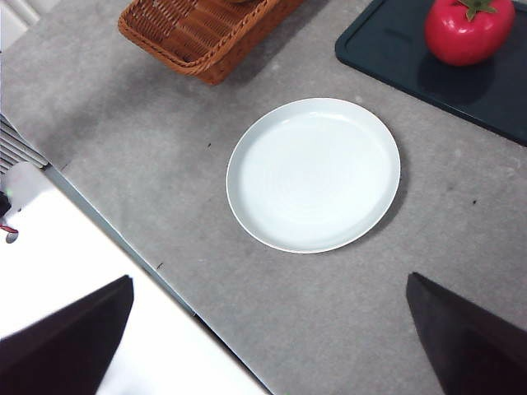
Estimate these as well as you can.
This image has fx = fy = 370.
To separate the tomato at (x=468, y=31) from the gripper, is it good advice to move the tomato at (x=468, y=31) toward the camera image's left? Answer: No.
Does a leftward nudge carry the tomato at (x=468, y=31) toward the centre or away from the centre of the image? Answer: Toward the centre.
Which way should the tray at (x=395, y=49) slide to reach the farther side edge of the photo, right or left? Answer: Left.
